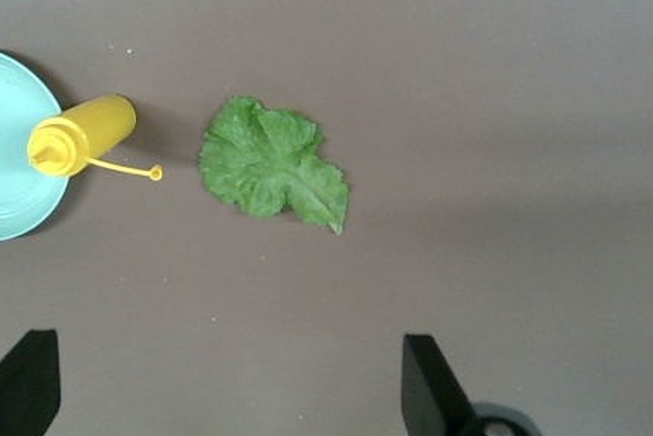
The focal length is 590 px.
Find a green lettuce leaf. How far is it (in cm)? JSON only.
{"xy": [262, 165], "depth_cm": 57.5}
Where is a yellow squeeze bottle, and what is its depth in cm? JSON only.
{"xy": [67, 143], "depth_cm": 43.6}
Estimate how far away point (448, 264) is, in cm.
60.1
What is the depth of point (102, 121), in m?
0.490
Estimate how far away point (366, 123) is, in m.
0.574
